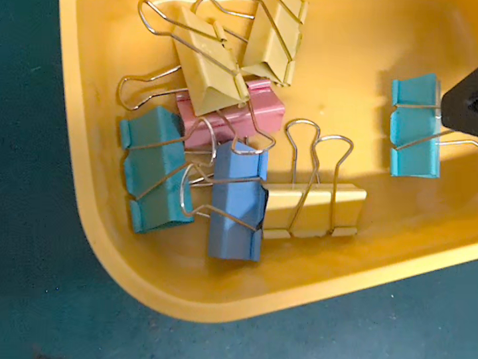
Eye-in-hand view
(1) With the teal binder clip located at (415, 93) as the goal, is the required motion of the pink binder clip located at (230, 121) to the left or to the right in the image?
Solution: Right.
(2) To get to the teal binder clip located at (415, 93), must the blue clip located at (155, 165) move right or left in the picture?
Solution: Right.
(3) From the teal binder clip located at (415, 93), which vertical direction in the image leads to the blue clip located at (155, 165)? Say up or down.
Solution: Down.
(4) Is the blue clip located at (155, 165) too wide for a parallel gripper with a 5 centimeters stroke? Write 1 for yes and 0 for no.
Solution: 0
